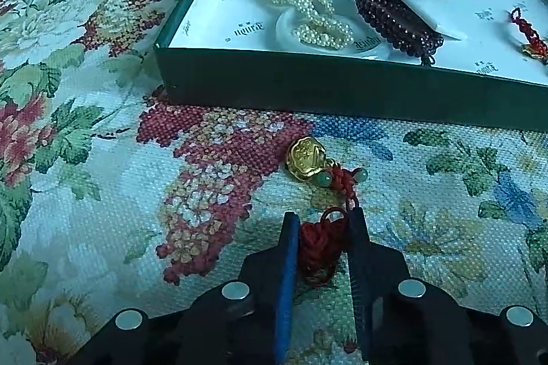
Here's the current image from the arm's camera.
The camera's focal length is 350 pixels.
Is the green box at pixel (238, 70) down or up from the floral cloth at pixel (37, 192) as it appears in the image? up
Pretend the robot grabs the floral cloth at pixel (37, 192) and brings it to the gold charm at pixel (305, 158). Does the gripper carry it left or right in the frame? right
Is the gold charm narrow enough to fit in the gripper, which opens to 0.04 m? yes
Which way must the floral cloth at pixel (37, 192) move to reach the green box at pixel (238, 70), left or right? right
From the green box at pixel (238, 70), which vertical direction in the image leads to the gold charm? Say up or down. down
